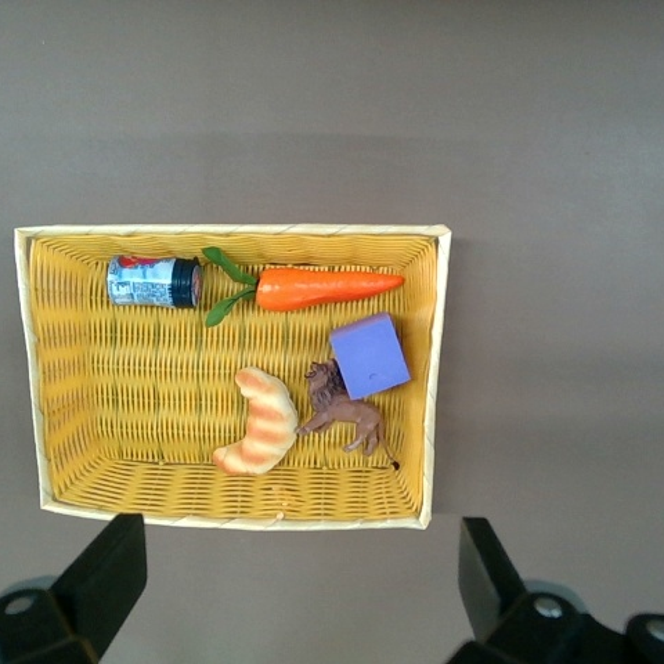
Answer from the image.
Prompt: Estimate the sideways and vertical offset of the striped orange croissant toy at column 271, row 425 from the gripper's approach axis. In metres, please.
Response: left by 0.057 m, down by 0.074 m

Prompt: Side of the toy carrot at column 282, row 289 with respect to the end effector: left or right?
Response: left

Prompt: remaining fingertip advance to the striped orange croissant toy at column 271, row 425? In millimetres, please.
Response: 364 mm

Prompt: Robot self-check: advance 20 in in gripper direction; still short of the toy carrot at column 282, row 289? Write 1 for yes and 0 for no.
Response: 0

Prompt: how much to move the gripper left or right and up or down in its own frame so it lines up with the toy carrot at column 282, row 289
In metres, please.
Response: left by 0.044 m, up by 0.061 m

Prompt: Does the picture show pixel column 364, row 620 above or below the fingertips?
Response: below

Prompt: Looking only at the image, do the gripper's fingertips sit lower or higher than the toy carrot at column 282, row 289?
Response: lower

